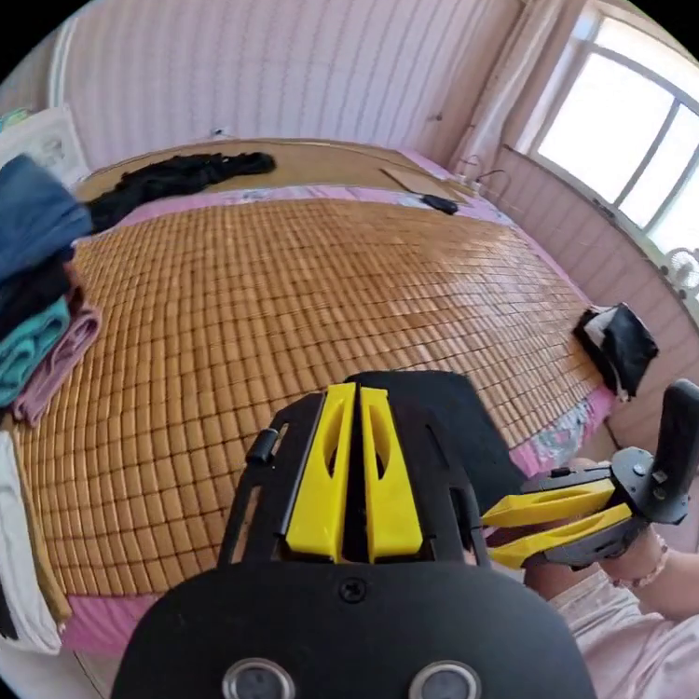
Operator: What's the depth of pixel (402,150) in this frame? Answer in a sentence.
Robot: The estimated depth of pixel (402,150) from the camera is 2120 mm.
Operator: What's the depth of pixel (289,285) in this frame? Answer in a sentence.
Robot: The estimated depth of pixel (289,285) from the camera is 635 mm.
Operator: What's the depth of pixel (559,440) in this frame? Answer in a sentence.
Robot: The estimated depth of pixel (559,440) from the camera is 519 mm.
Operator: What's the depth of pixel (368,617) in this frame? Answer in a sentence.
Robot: The estimated depth of pixel (368,617) from the camera is 34 mm.
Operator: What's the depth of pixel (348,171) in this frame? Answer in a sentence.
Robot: The estimated depth of pixel (348,171) from the camera is 1341 mm.
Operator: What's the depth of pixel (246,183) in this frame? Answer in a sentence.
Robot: The estimated depth of pixel (246,183) from the camera is 1026 mm.
